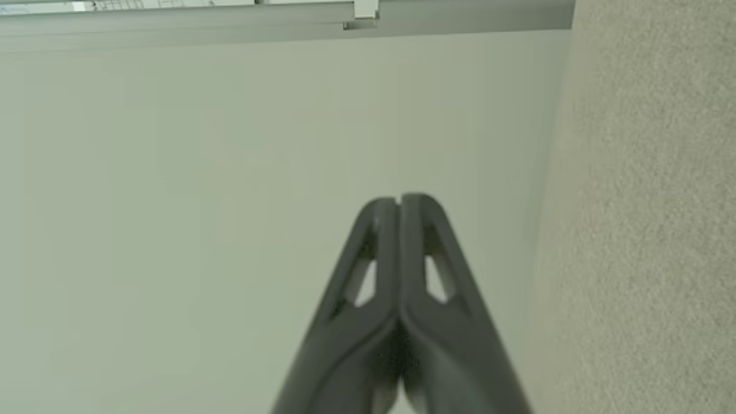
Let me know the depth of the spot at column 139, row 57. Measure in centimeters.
67 centimeters
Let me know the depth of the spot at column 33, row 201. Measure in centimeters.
77 centimeters
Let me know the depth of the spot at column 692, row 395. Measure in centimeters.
25 centimeters
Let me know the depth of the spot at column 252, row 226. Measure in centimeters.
80 centimeters
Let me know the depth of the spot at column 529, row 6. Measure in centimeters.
64 centimeters
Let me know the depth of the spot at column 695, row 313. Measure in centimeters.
25 centimeters
